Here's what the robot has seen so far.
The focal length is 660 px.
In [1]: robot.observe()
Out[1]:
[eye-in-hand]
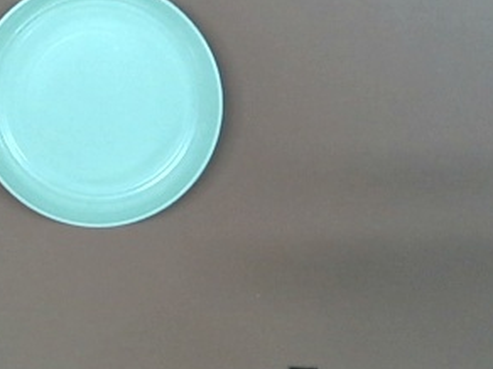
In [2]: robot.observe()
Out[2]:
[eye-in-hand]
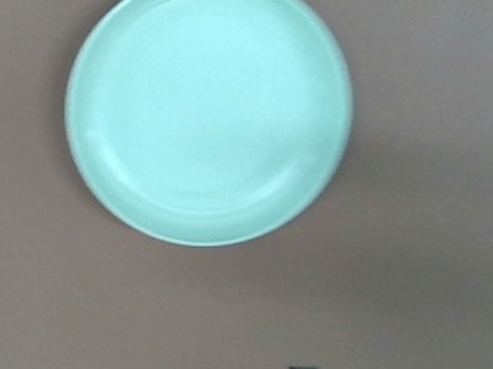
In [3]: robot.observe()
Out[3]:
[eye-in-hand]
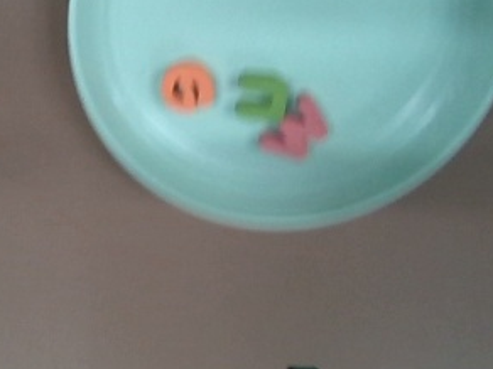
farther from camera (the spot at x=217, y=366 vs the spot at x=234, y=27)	spot at x=217, y=366
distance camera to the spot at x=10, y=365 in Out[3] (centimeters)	40.6
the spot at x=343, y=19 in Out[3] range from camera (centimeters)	31.2
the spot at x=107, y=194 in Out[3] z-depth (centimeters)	35.2
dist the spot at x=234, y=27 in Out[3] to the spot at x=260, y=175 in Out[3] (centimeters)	7.9
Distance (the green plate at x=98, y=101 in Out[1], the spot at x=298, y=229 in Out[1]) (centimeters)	20.1
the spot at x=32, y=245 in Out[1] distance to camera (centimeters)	54.4
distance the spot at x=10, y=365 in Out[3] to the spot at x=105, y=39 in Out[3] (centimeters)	23.0
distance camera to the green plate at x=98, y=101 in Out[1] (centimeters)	51.7
